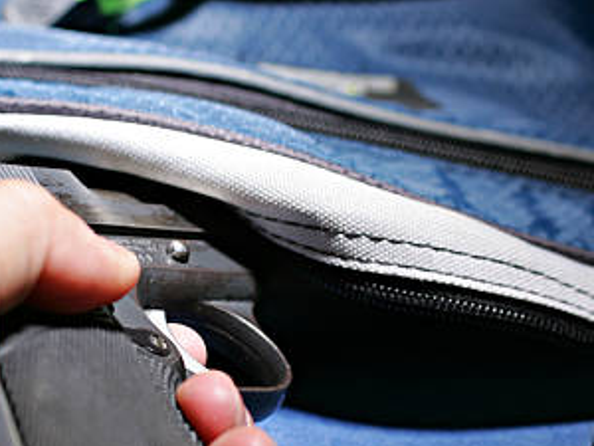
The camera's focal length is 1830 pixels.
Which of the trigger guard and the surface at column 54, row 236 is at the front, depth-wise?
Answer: The surface at column 54, row 236
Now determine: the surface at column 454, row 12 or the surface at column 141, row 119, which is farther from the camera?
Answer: The surface at column 454, row 12
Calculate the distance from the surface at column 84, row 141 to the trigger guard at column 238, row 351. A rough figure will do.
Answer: ~8 cm
